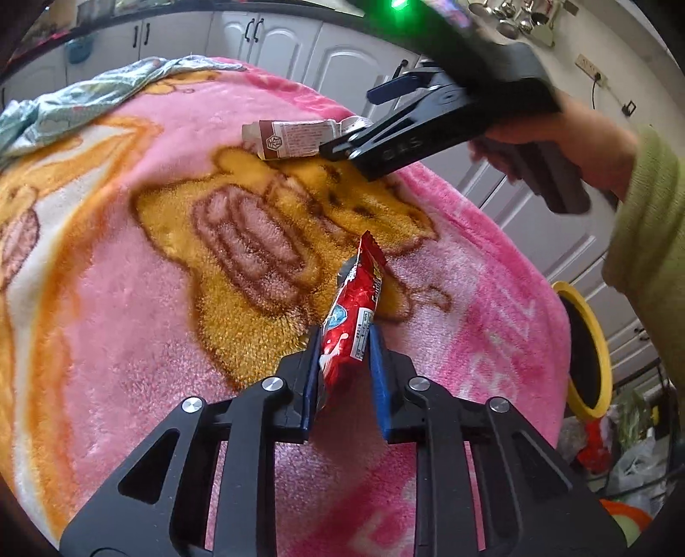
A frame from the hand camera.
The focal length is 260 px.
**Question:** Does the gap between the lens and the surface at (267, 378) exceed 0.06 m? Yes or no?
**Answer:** Yes

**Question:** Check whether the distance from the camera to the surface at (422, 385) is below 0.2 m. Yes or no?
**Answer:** Yes

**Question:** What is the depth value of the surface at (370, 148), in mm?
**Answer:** Close to 135 mm.

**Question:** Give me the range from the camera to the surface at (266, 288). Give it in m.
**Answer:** Around 0.131 m.

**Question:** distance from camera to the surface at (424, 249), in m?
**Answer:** Estimated at 0.196 m.

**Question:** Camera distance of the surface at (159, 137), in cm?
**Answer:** About 17.3 cm from the camera.

